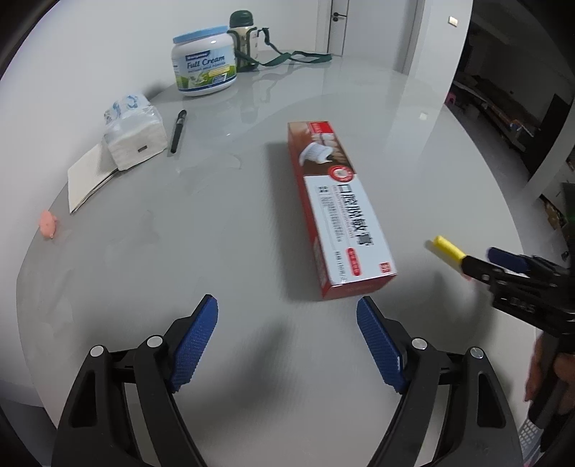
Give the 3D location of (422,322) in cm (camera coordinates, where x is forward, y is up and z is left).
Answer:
(16.0, -7.2, -12.0)

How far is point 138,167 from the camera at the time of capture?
10.20 inches

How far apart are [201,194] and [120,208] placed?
11.9 cm

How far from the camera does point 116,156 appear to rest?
22.3 centimetres

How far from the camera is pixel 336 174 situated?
0.196 m

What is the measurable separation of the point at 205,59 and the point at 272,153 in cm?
28.9

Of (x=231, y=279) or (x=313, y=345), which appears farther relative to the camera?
(x=231, y=279)

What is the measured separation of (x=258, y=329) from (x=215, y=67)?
1.552 ft

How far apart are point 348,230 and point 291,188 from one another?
9.5cm

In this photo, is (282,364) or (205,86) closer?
(282,364)

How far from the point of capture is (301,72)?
474 millimetres

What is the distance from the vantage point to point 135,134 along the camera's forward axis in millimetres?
224

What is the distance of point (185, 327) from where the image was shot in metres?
0.081

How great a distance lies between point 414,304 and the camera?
16.8 cm

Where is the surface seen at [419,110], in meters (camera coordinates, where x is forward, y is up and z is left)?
(0.394, 0.314, -0.319)

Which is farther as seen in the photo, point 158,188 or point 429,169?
point 429,169

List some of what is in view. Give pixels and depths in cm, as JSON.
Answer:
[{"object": "toothpaste box", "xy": [336, 212], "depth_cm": 17.2}]

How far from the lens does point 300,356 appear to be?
14.9 centimetres
